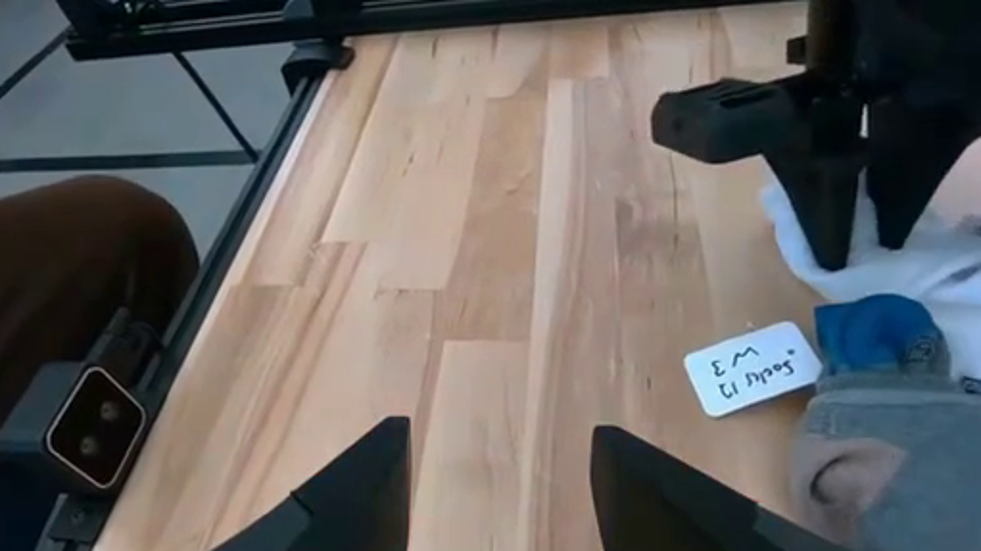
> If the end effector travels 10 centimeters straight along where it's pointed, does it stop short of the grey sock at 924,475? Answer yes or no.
no
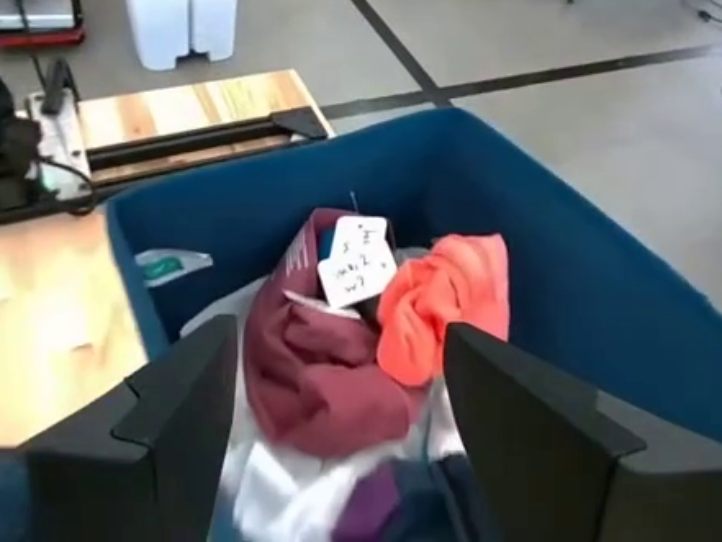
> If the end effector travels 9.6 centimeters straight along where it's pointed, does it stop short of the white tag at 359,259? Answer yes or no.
yes
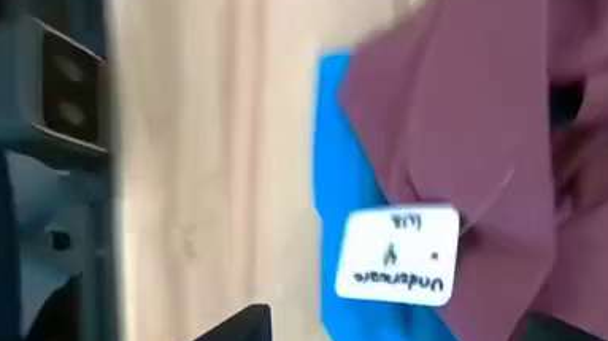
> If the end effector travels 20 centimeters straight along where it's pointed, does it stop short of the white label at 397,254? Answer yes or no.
no
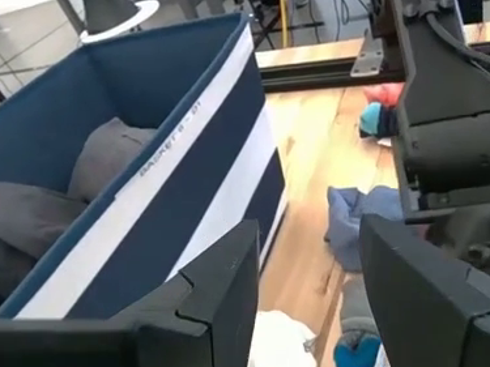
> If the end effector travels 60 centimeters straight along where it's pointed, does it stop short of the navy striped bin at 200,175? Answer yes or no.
no
